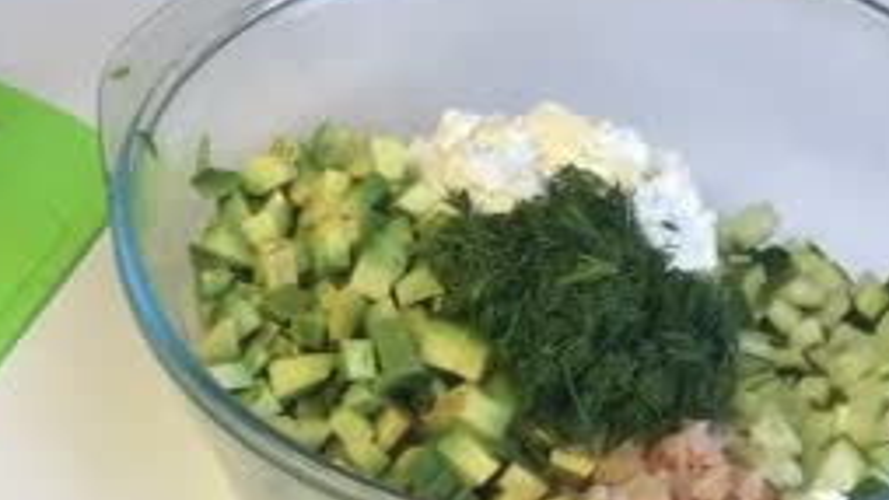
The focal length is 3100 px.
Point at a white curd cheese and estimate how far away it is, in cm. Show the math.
Position in the image: (568, 145)
Endpoints: (418, 141), (715, 215)
Size in the image = √((715 − 418)² + (215 − 141)²) = 306 px
Actual size ≈ 8.8 cm
Distance from the camera = focal length × actual size ÷ size in the image = 3100 × 8.8 ÷ 306 = 89.2 cm
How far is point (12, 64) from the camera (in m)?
1.035
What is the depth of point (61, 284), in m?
0.960
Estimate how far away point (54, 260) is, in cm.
96.1
